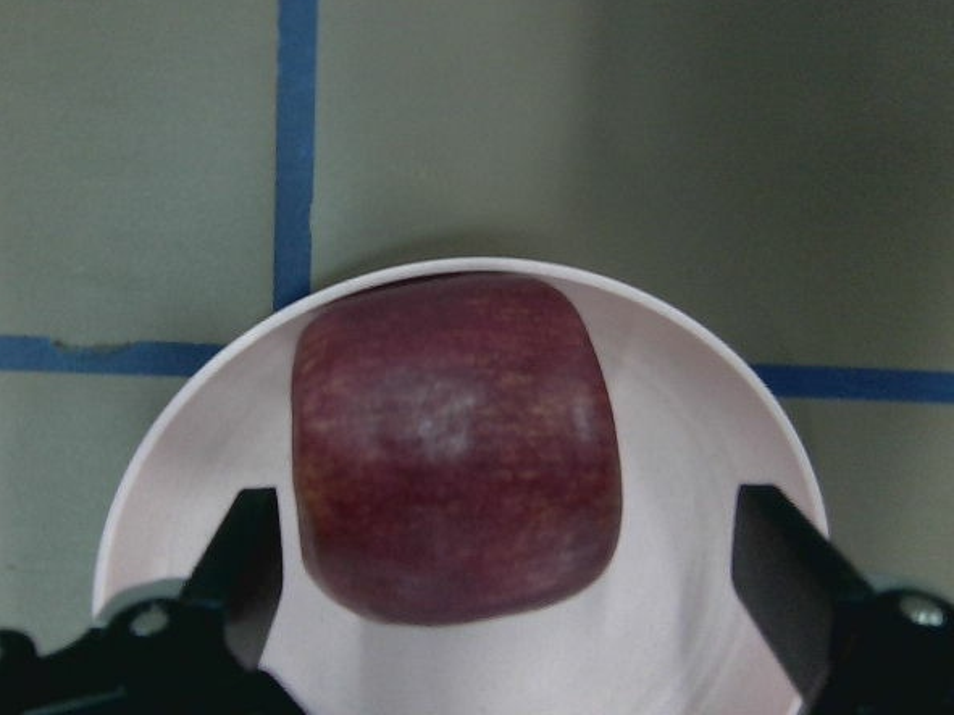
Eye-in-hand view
| the plate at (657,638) sideways correction (inches; count right as positive) | 2 |
